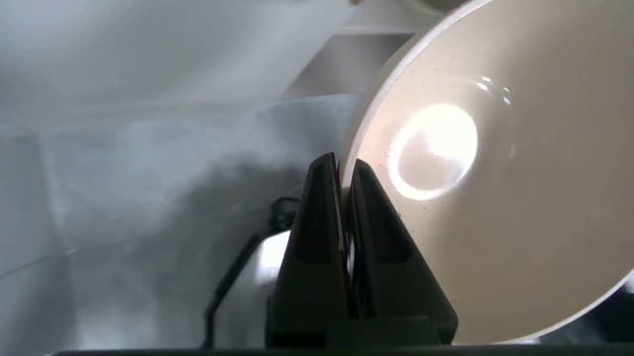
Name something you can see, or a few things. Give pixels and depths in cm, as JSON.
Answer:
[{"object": "tilted bowl", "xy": [495, 198], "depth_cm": 17.0}]

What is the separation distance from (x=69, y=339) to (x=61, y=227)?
0.214m

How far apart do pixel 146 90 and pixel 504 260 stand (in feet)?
1.329

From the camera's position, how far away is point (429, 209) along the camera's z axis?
172mm

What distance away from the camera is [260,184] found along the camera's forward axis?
29.63 inches

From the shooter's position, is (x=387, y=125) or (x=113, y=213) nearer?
(x=387, y=125)

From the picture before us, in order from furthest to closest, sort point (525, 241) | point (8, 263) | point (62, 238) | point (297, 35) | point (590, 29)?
point (62, 238) → point (8, 263) → point (297, 35) → point (525, 241) → point (590, 29)

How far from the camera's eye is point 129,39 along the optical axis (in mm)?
262

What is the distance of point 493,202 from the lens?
0.558 ft

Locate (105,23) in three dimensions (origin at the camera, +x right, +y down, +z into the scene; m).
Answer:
(-0.156, -0.117, 0.237)

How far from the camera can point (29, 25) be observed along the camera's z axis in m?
0.220

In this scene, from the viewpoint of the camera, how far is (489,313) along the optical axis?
149 mm

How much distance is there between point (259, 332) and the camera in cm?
52.5

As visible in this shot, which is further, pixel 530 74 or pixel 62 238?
pixel 62 238

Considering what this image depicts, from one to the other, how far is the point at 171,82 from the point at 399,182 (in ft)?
1.070

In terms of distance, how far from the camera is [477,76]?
0.146m

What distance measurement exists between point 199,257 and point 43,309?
272 mm

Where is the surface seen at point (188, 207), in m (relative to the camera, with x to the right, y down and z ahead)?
(-0.277, 0.057, 0.701)
